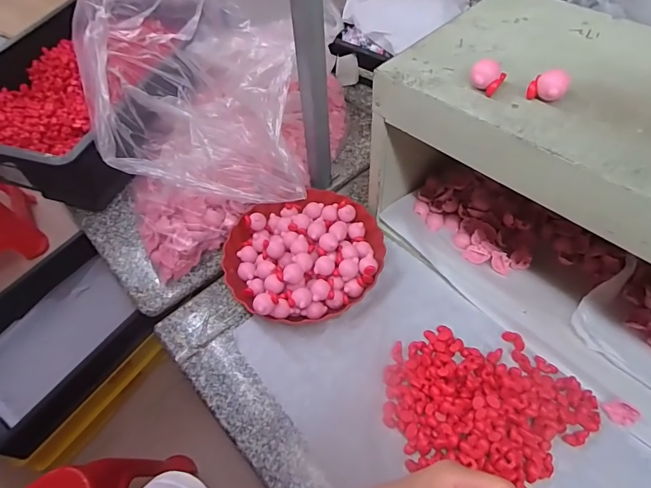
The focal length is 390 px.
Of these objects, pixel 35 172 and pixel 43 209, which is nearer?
pixel 35 172

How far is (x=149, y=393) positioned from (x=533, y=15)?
1369mm

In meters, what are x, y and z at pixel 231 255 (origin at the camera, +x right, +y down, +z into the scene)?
(-0.149, 0.019, 0.625)

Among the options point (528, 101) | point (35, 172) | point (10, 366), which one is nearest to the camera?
point (528, 101)

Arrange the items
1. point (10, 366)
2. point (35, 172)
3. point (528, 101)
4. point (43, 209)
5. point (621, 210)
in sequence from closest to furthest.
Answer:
point (621, 210) → point (528, 101) → point (35, 172) → point (10, 366) → point (43, 209)

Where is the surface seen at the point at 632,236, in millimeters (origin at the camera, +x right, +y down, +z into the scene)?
(274, -7, 353)

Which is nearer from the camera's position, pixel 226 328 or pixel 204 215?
pixel 226 328

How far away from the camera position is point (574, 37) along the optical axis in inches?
18.98

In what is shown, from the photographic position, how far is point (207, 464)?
121.5 centimetres

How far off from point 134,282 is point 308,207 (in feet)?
1.020

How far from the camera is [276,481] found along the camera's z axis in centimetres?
47.0

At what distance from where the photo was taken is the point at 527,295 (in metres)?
0.568

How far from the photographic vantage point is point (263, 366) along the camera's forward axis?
1.821 feet

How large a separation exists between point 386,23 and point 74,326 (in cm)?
124.7

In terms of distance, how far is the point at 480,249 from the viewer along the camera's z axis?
0.615m

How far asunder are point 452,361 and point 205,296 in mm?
383

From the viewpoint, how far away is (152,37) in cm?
65.8

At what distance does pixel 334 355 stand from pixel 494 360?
21.8 centimetres

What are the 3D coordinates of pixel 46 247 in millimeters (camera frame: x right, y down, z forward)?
(-1264, 16, 1784)

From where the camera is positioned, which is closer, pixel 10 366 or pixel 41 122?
pixel 41 122

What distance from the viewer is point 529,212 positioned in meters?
0.645

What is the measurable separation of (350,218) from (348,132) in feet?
0.878

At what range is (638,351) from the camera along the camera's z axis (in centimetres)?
51.4
